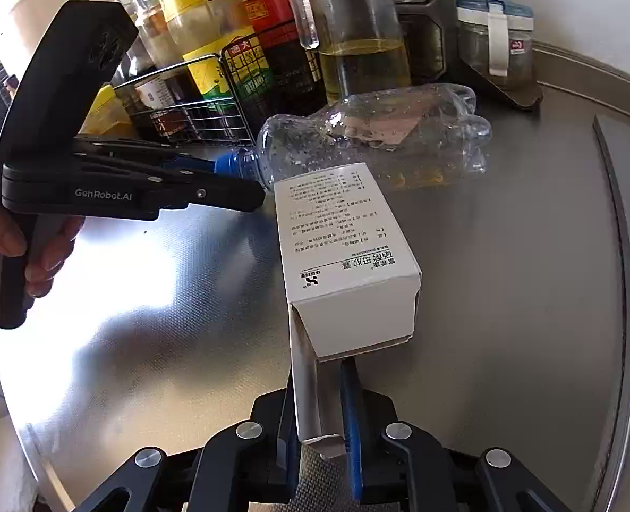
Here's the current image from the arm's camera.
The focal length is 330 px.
| viewer distance to the spot at pixel (416, 333) | 5 inches |
| viewer distance to the spot at pixel (418, 157) | 7 inches |
| viewer distance to the spot at pixel (53, 415) | 5 inches |
